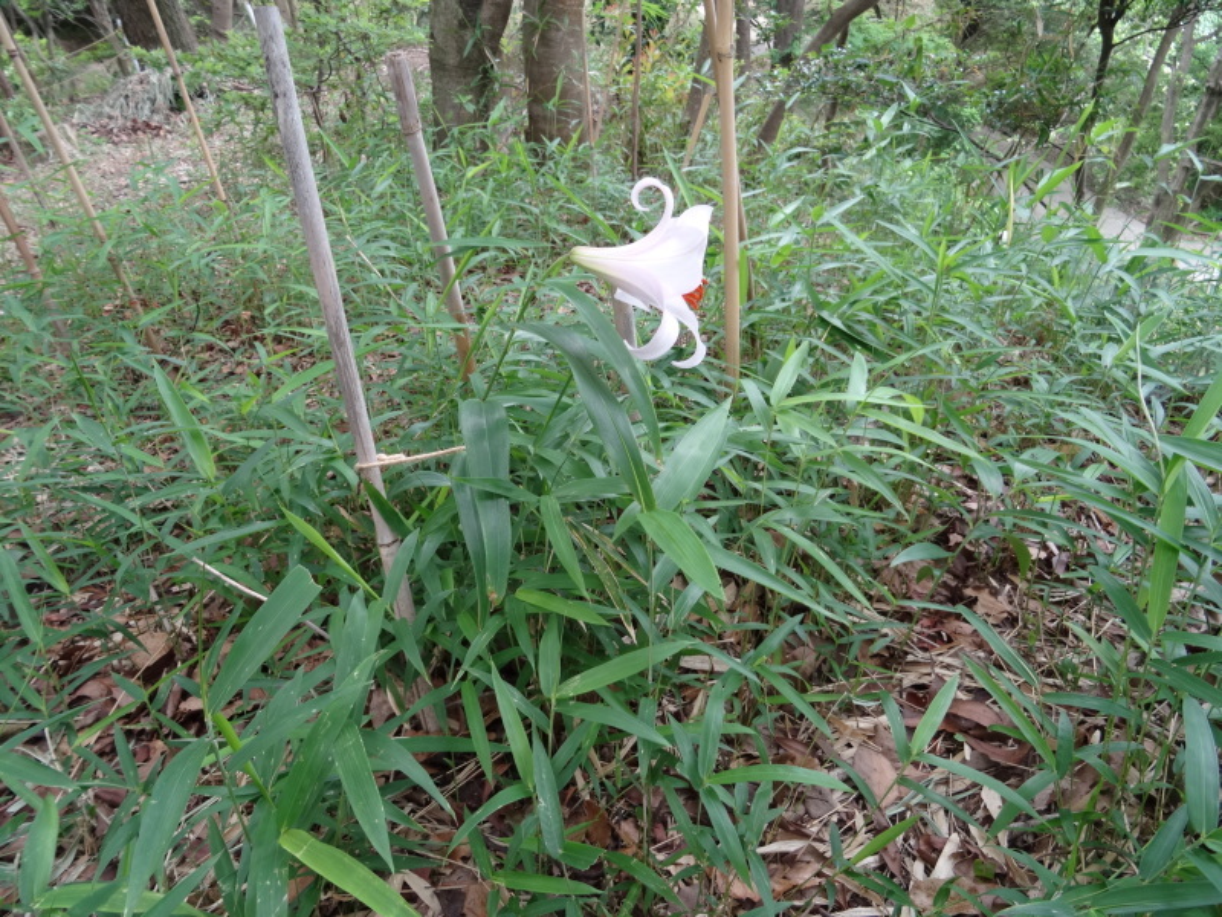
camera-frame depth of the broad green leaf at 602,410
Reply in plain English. Its depth is about 27.7 in.
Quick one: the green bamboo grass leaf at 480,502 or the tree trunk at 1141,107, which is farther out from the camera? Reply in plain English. The tree trunk, it's more distant.
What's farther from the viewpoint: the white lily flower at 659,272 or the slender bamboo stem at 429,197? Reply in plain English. Looks like the slender bamboo stem.
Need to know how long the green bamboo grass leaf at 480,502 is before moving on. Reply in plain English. I make the green bamboo grass leaf at 480,502 about 6.7 in.
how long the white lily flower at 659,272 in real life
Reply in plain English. 6.6 in or so.
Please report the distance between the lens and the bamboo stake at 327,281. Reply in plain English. Estimated at 27.9 in.
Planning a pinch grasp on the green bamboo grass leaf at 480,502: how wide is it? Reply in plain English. 1.8 in
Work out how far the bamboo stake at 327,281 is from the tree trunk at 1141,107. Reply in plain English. It's about 174.2 in.
